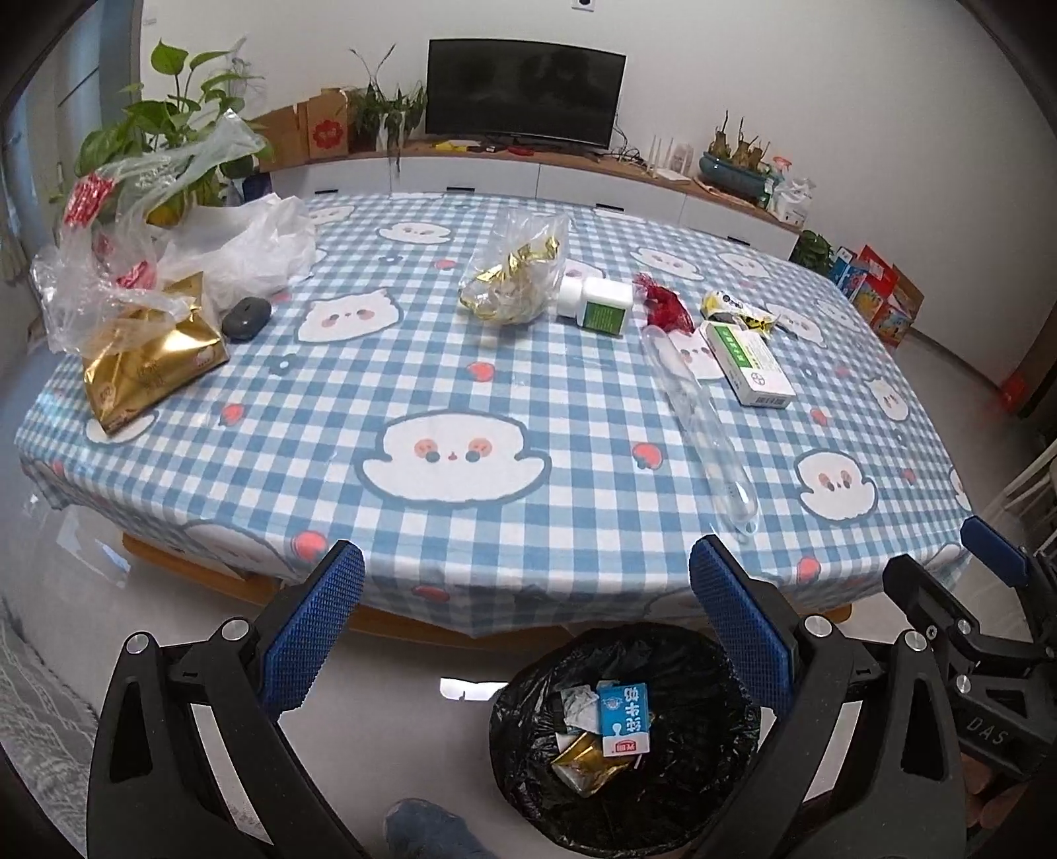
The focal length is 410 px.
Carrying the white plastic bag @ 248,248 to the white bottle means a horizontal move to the right in the frame.
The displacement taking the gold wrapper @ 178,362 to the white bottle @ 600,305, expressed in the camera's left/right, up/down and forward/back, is 37cm right, 5cm up and 9cm forward.
